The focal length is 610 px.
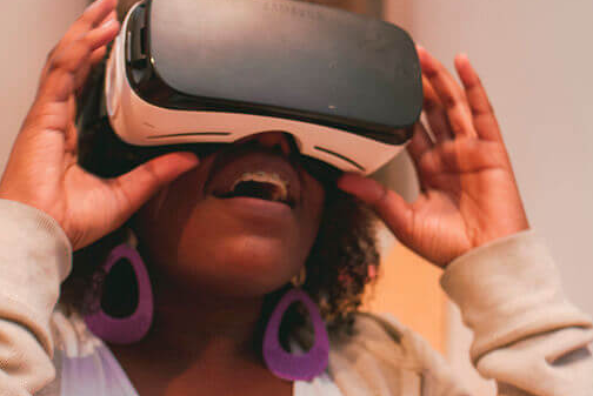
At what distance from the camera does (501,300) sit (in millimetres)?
650

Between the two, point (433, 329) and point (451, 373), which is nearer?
point (451, 373)

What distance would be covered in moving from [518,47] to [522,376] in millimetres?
630

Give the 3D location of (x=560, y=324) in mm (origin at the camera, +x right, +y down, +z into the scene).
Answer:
(269, 130, 626)

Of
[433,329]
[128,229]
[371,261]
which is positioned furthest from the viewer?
[433,329]

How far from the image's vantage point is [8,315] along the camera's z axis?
1.60ft

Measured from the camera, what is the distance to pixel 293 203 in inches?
27.0

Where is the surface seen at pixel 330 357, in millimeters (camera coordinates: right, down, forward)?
(44, 209, 789)

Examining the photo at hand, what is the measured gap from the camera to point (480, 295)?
2.19 ft

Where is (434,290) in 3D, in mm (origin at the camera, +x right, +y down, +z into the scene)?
(279, 188, 1232)

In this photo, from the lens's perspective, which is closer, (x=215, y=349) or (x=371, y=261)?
(x=215, y=349)

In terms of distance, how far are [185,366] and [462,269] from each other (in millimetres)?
337

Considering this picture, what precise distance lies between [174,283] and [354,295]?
299 millimetres

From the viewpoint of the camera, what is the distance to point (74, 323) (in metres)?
0.71

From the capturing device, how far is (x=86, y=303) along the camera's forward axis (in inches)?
28.7

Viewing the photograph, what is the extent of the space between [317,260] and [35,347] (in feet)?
1.59

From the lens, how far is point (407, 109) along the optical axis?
2.00ft

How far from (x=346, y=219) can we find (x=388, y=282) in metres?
0.39

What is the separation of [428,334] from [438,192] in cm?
52

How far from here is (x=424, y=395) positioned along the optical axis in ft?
2.47

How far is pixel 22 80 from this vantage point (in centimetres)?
98

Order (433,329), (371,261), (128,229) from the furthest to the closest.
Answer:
(433,329) → (371,261) → (128,229)
